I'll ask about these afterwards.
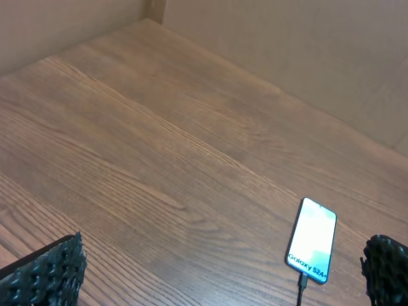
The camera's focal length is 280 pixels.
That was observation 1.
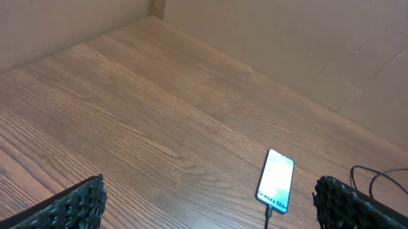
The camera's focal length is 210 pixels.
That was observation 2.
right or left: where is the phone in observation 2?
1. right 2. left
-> 1.
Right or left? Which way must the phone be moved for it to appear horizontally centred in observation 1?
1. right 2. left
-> 2.
